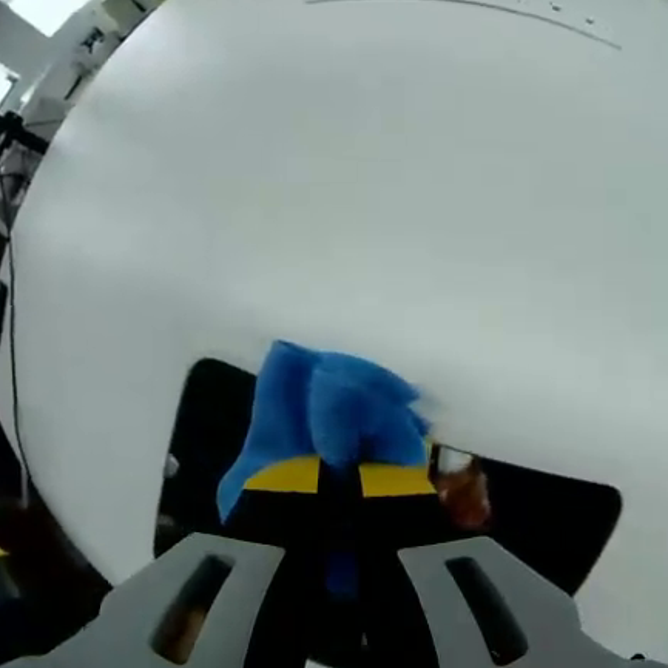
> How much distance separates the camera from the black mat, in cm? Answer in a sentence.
The depth of the black mat is 9.4 centimeters.
